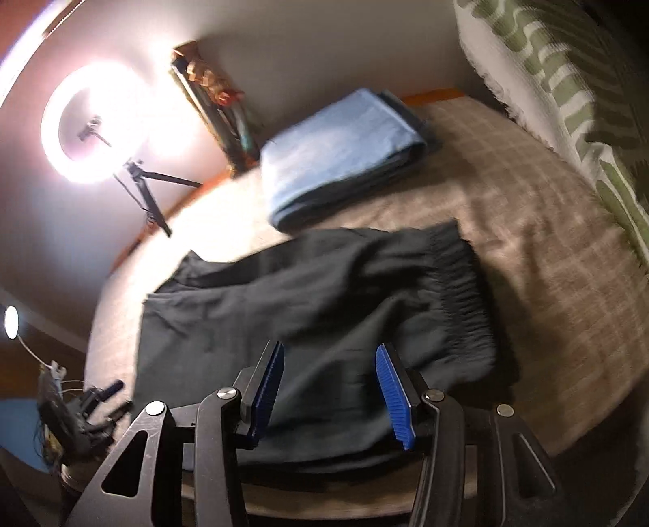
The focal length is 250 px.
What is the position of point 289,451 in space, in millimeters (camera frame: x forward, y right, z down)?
(164, -29, 134)

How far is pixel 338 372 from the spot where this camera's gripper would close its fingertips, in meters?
0.051

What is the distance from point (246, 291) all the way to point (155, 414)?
0.676ft

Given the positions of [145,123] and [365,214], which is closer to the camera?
[365,214]

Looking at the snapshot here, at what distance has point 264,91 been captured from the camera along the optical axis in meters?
0.393

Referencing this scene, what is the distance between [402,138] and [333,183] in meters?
0.103

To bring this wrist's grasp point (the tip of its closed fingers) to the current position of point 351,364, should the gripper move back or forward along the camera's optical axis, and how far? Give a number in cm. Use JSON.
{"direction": "forward", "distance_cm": 3.9}

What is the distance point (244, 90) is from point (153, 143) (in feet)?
0.817

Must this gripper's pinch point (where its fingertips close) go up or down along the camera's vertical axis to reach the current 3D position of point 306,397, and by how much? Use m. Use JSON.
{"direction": "down", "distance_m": 0.050}

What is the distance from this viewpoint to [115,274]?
0.573 metres

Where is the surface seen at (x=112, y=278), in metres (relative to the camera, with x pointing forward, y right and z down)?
(0.576, -0.670, -0.009)

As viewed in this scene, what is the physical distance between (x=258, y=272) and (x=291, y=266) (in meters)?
0.047

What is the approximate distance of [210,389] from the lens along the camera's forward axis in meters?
0.236

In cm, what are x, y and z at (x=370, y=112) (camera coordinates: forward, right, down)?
(31.9, 6.9, -25.9)

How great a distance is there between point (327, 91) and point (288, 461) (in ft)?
1.954

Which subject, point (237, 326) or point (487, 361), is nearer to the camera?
point (487, 361)

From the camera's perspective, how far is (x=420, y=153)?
0.839 ft

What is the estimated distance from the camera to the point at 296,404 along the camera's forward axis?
172 millimetres

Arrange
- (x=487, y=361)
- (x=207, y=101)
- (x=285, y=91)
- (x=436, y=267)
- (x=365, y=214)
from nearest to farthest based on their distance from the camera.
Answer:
(x=487, y=361) → (x=436, y=267) → (x=365, y=214) → (x=207, y=101) → (x=285, y=91)

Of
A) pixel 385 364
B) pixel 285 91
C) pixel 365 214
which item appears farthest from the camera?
pixel 285 91

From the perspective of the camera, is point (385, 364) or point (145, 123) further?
point (145, 123)

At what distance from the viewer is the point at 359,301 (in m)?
0.189

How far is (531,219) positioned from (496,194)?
53 millimetres

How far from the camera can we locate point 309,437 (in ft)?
0.536

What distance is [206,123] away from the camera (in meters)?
0.409

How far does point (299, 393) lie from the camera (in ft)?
0.569

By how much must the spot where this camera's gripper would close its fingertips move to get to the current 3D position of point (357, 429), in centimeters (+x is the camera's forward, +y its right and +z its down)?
(2.5, 2.1, 6.8)
